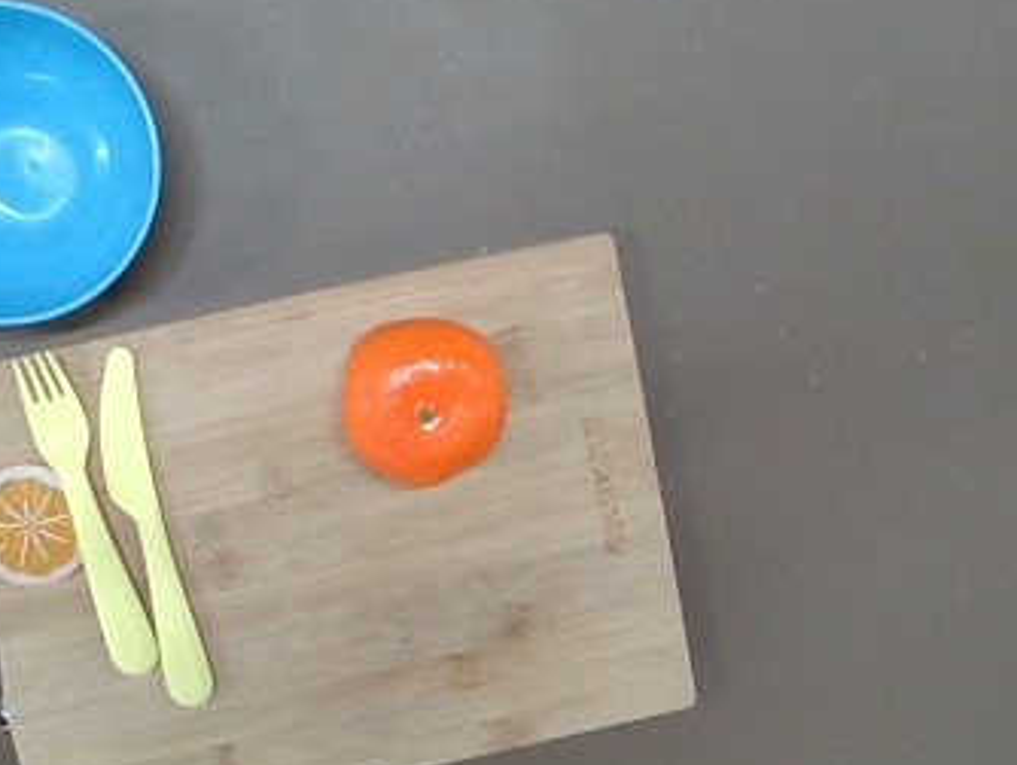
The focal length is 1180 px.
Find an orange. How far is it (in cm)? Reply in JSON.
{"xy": [427, 397], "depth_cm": 50.0}
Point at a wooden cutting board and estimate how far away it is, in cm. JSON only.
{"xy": [394, 629], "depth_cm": 56.8}
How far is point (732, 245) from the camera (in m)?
0.57
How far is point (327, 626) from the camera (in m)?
0.57
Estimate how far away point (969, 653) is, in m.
0.60
